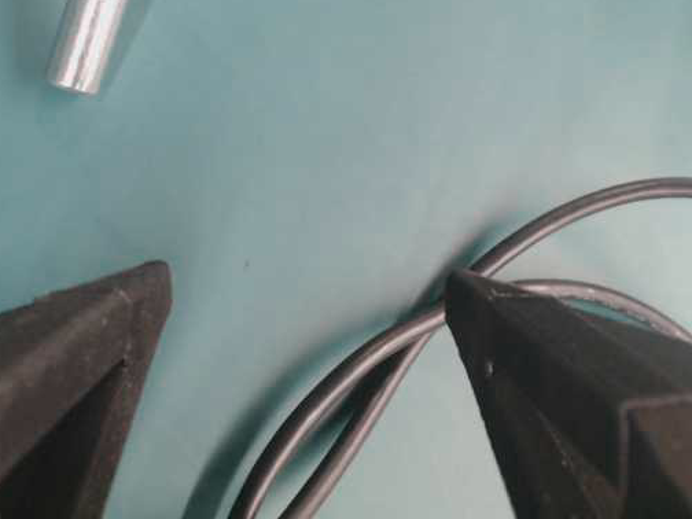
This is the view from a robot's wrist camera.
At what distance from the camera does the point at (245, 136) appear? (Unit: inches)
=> 7.8 in
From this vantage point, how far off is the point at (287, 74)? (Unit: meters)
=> 0.206 m
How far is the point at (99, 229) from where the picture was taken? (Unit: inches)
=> 6.9 in
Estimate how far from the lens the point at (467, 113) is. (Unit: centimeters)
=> 23.1 cm
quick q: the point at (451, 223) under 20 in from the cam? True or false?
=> True
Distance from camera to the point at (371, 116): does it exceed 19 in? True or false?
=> False
